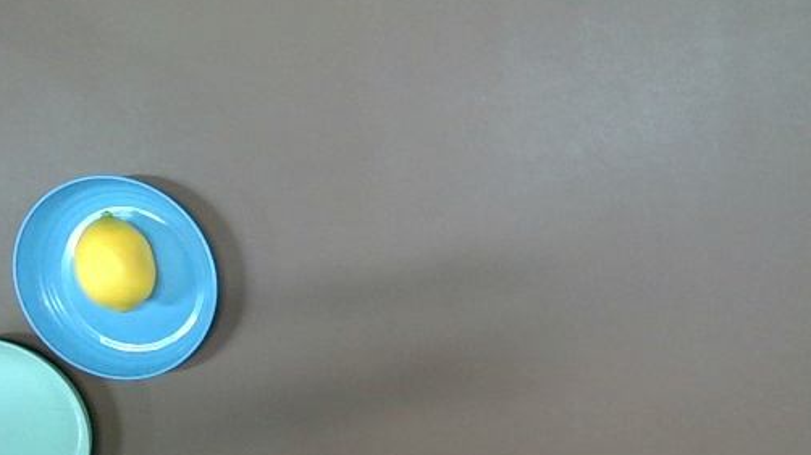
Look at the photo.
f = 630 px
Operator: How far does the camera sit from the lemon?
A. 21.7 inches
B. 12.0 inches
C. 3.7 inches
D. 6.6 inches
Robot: A.
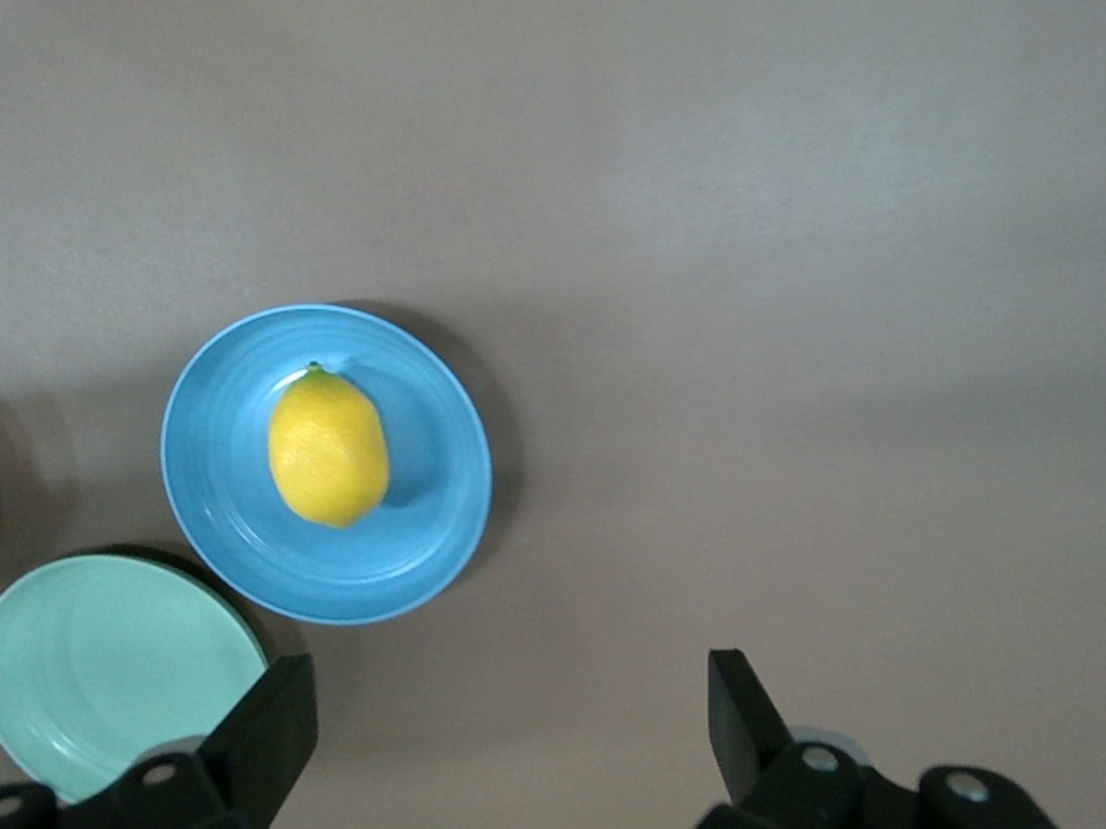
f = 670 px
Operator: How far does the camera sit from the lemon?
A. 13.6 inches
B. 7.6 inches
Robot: A.
